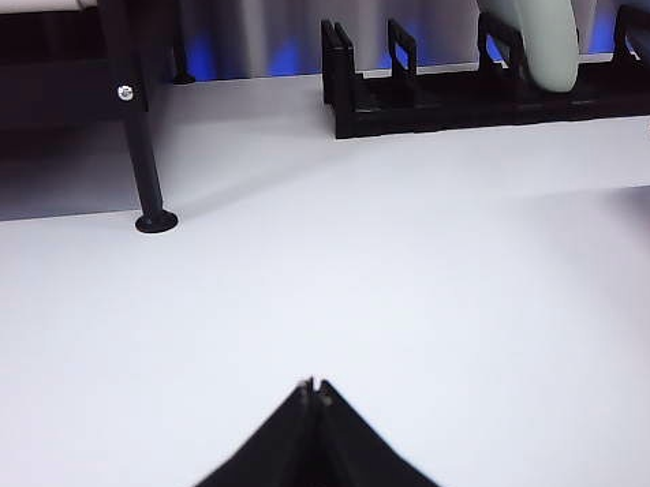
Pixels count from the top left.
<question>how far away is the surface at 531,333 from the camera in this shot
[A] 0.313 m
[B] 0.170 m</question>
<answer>[A]</answer>
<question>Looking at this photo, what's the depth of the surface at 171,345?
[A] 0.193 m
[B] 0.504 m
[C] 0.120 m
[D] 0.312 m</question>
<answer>[D]</answer>
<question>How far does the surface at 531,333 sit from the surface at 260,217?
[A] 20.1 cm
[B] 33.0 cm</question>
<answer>[A]</answer>
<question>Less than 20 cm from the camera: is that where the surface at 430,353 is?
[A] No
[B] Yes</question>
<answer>[A]</answer>
